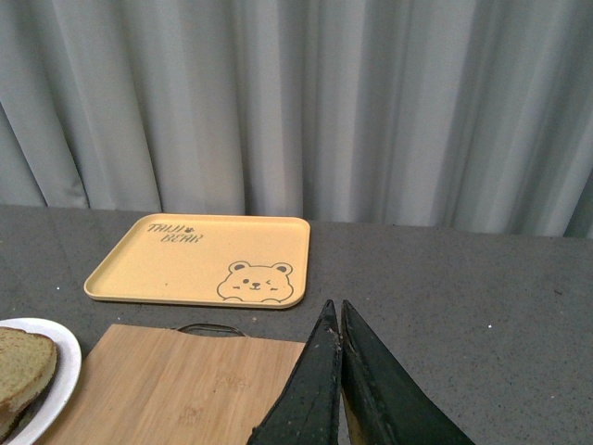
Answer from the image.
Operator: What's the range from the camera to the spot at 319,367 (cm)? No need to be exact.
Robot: 7 cm.
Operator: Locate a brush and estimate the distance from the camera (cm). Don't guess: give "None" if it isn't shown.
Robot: None
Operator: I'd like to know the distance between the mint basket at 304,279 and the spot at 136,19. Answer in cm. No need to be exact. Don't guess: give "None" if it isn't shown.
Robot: None
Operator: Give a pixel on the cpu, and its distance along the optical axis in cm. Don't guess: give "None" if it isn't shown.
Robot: None
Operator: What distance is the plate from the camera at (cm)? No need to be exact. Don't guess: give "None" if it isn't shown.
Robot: 38 cm.
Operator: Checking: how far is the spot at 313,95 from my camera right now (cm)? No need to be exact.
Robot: 62 cm.
